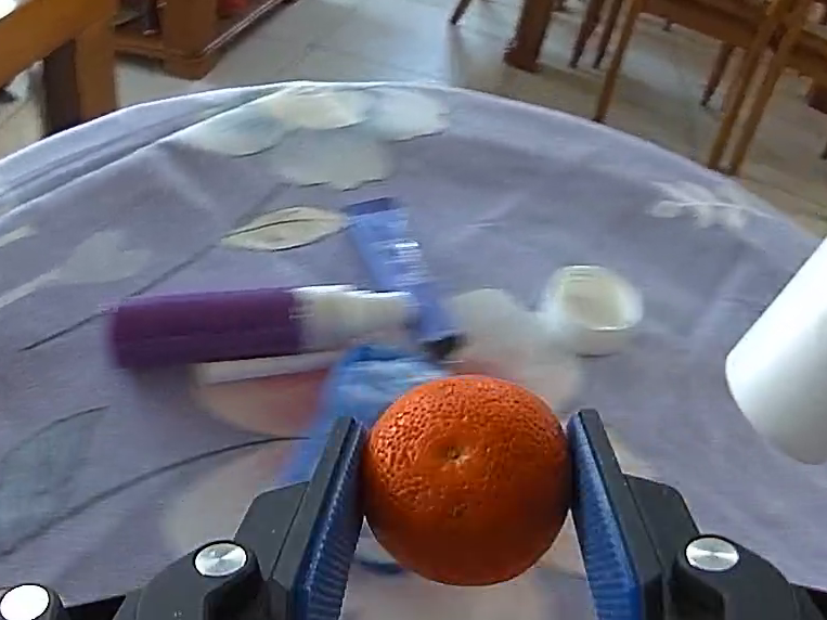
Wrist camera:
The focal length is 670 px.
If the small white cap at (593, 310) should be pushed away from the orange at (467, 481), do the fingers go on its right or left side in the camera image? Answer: left
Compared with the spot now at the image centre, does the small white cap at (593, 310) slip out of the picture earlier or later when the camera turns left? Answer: earlier
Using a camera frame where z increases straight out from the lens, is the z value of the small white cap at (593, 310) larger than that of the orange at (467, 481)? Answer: yes
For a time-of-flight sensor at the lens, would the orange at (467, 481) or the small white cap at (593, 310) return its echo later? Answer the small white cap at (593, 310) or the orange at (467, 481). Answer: the small white cap
